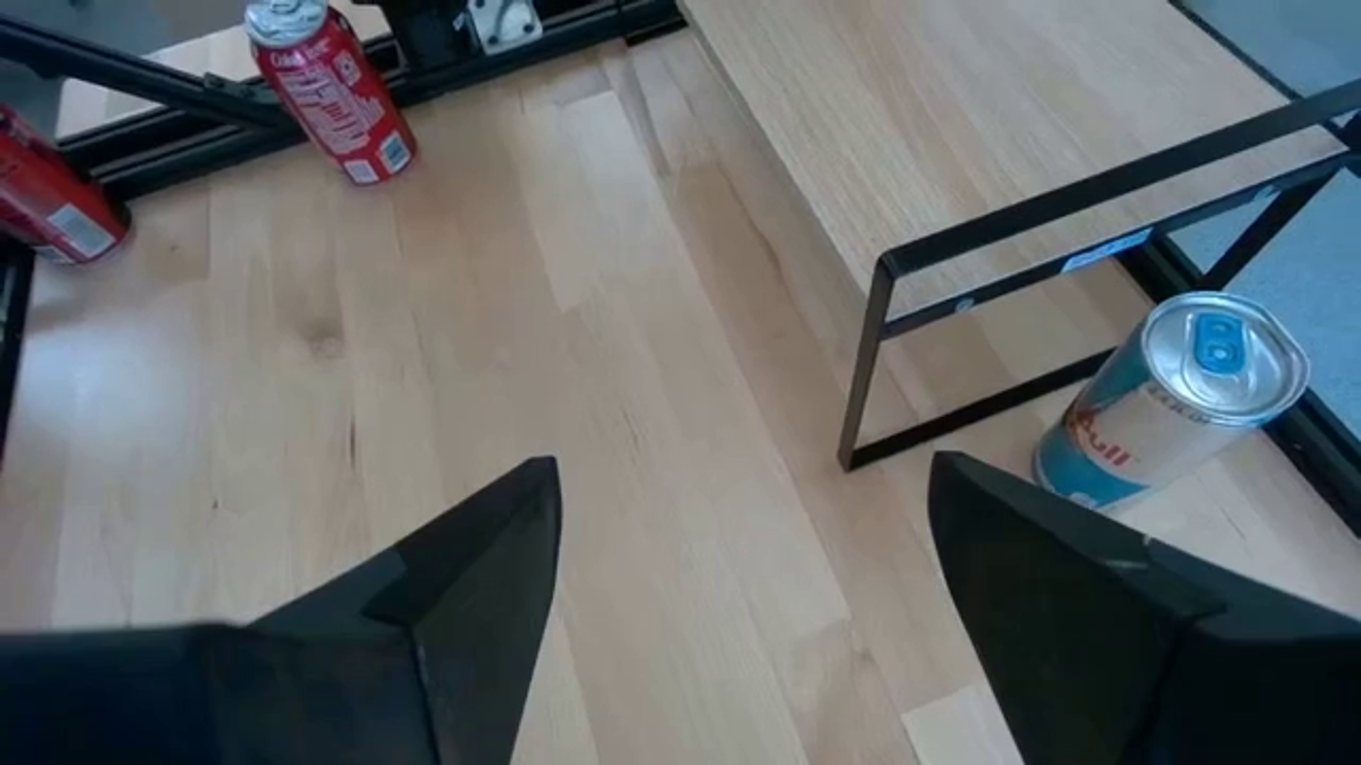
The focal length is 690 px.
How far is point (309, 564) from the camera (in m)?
0.390
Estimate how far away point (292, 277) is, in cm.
49.3
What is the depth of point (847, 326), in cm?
42.4
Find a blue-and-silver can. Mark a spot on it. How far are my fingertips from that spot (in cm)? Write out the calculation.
Where the fingertips would meet: pixel (745, 499), depth ≈ 10.9 cm
Blue-and-silver can: pixel (1179, 404), depth ≈ 24.5 cm
Forward = object depth − fingertip depth = 24.5 − 10.9 = 13.6 cm
Right of the fingertips ≈ 16.9 cm
Down from the fingertips ≈ -1.0 cm
Distance = √(forward² + right² + down²) = √(13.6² + 16.9² + (-1.0)²) = 21.7 cm
